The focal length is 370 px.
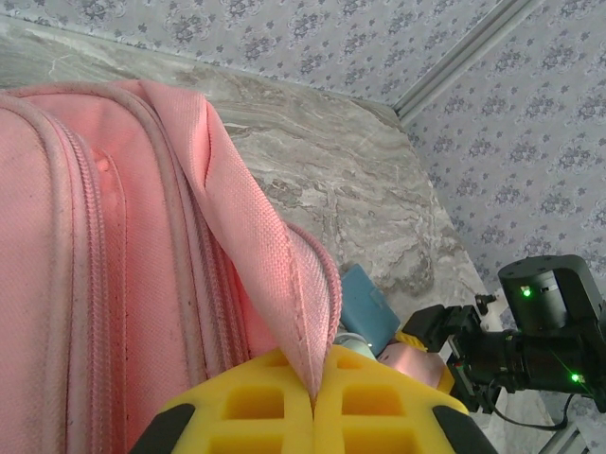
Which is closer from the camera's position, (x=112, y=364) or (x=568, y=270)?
(x=112, y=364)

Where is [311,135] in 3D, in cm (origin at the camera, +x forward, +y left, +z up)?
(63.3, -0.6, 15.7)

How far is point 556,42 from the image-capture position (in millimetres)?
664

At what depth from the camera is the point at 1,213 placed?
10.4 centimetres

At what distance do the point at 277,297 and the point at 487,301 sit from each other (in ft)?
1.511

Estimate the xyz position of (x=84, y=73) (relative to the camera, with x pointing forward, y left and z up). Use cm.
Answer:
(44.0, 26.7, 18.5)

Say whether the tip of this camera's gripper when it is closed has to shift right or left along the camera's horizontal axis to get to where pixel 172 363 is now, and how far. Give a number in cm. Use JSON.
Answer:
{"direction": "left", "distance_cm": 3.9}

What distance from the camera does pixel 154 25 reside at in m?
0.508

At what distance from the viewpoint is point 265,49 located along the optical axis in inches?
24.11

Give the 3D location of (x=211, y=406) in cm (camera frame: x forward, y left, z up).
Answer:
(6.3, 1.6, -3.1)

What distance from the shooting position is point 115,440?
3.84 inches

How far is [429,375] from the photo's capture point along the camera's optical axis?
440 mm

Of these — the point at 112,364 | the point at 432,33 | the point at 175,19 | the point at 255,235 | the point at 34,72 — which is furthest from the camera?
the point at 432,33

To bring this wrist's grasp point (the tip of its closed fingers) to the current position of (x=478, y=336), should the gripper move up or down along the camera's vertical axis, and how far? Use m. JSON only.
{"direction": "down", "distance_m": 0.084}

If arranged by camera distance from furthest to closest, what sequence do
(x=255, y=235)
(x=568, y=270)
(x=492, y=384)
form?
(x=492, y=384), (x=568, y=270), (x=255, y=235)

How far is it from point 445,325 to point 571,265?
14.4cm

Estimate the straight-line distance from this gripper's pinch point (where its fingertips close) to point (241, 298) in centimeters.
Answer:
2.7

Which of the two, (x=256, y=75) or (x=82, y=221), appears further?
(x=256, y=75)

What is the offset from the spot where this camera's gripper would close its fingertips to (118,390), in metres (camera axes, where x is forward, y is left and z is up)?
(0.008, 0.053, -0.010)

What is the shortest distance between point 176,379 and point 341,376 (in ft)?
0.173

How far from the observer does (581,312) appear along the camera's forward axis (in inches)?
12.43

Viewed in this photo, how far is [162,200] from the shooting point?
112mm

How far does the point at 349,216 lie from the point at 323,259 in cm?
51.2

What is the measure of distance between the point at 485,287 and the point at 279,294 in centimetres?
82.0

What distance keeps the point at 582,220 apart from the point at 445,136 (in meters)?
0.323

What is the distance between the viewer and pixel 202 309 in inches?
4.04

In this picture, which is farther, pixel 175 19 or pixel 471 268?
pixel 471 268
